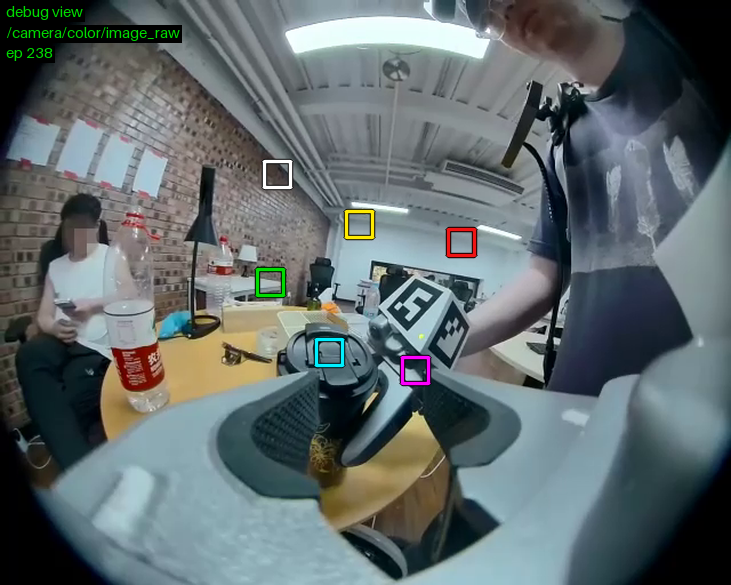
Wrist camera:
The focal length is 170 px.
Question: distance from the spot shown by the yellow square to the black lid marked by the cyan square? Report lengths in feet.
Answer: 16.6ft

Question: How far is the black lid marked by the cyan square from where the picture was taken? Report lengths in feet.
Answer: 0.4ft

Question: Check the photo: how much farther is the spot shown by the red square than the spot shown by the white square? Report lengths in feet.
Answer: 7.9ft

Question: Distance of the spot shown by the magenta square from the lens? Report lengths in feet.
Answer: 0.5ft

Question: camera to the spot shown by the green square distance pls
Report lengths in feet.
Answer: 5.7ft

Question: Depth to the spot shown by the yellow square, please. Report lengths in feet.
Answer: 15.7ft

